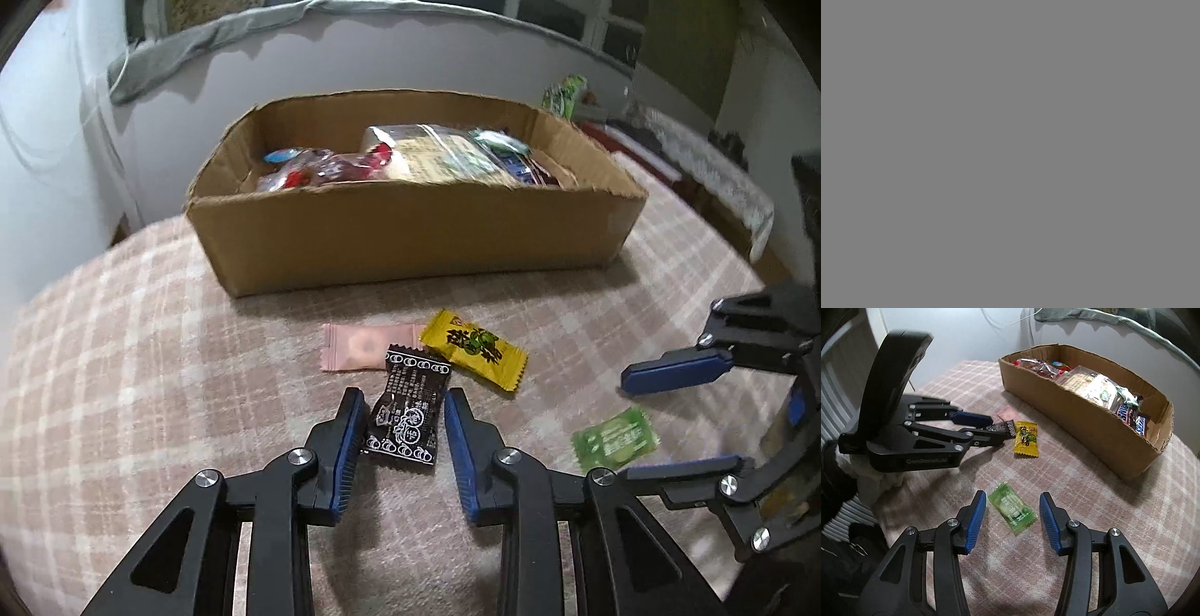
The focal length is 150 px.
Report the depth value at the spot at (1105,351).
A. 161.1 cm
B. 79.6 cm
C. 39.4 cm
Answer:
C.
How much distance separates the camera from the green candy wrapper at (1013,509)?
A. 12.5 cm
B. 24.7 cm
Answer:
A.
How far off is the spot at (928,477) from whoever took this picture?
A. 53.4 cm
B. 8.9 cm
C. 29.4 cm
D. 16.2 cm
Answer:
D.
